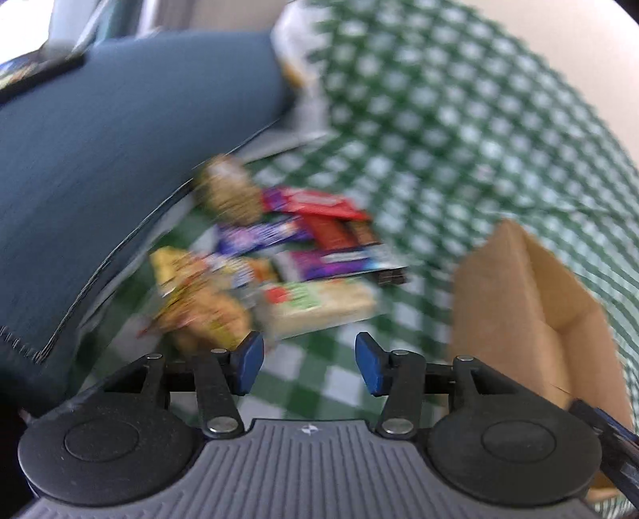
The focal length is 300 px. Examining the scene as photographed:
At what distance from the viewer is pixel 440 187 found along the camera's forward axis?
1.786 ft

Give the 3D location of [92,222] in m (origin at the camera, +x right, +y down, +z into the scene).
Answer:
(-0.152, -0.031, 0.164)

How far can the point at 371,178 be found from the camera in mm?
491

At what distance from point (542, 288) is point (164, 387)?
49.2cm

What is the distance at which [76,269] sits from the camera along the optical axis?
6.15 inches

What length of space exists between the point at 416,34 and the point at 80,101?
0.555 metres

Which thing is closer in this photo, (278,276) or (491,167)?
(278,276)

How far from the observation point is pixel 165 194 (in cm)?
25.2

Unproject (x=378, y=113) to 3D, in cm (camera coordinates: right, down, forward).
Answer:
(12.4, -28.8, 49.5)

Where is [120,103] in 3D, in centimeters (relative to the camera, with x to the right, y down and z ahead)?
(-14.1, -12.0, 16.0)

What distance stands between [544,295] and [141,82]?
0.573 m

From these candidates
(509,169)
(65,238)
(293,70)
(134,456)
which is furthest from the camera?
(509,169)

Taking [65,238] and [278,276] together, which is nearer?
[65,238]

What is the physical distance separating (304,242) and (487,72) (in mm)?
508

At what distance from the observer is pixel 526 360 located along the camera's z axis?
189 mm

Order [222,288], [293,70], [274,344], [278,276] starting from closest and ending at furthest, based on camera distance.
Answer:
[222,288]
[274,344]
[278,276]
[293,70]

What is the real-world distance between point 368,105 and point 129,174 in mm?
451

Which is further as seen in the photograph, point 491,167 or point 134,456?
point 491,167

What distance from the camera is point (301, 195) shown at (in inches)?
14.82

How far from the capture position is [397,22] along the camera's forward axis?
1.243ft

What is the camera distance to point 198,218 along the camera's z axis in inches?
10.71

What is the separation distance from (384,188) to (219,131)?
301mm

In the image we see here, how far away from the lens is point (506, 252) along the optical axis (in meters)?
0.298
